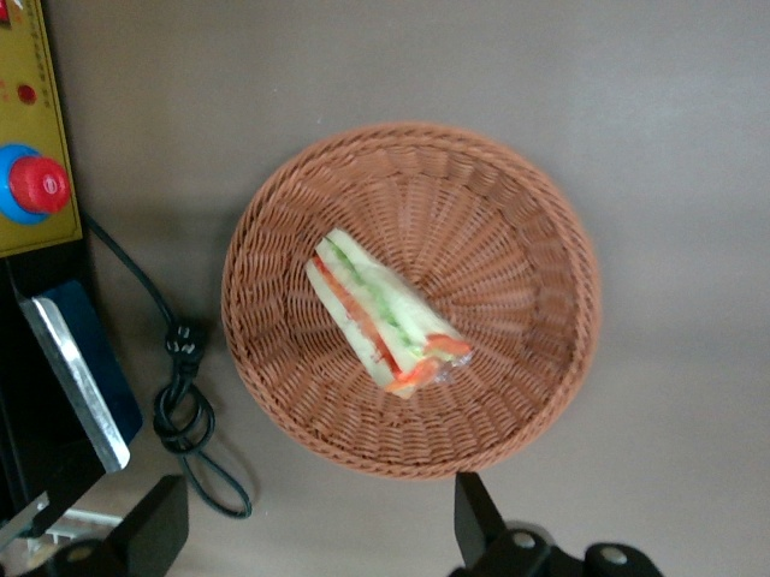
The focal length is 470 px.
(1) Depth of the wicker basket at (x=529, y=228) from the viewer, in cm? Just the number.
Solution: 36.1
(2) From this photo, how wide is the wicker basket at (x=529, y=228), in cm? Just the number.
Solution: 29.2
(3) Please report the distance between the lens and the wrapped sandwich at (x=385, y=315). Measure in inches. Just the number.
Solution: 12.4
